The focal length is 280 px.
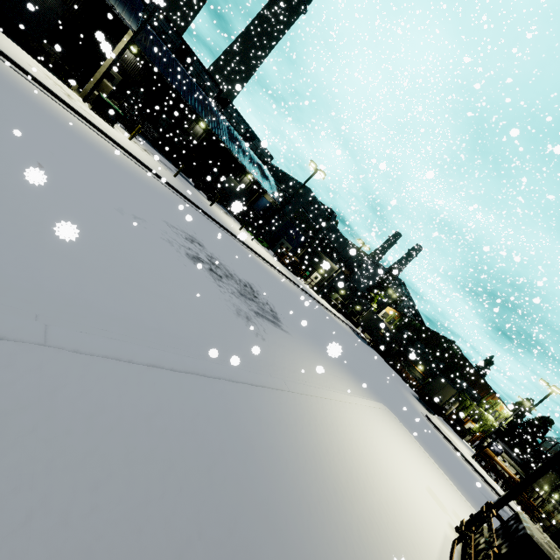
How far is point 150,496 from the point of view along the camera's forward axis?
252cm

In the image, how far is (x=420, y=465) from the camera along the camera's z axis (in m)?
10.5

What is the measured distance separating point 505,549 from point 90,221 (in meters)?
10.8

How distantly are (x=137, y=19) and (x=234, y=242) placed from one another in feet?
55.3

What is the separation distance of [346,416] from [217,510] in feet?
20.6

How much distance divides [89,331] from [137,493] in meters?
2.19

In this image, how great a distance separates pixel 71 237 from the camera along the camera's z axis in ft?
6.23

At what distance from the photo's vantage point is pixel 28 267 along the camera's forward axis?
391cm

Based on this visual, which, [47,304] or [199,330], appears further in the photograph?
[199,330]

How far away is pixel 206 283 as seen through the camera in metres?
8.98

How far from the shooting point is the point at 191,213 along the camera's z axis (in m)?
16.8

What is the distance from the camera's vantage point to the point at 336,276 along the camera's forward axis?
40750 millimetres

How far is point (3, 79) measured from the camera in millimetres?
9555

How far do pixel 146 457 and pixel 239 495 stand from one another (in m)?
1.23

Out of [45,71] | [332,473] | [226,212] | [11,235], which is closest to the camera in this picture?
[11,235]

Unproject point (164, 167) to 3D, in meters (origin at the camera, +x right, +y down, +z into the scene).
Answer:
(-9.57, -9.36, 23.30)

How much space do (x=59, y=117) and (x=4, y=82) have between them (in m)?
1.80

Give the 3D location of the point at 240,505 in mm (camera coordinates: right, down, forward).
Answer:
(-450, 2548, 3166)

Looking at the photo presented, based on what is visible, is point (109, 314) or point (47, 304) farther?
point (109, 314)

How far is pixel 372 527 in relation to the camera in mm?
4832

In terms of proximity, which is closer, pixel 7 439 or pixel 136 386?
pixel 7 439

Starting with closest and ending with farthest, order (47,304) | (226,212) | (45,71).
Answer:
1. (47,304)
2. (45,71)
3. (226,212)

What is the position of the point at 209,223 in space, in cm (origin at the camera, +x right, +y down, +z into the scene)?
(-477, -382, 1897)
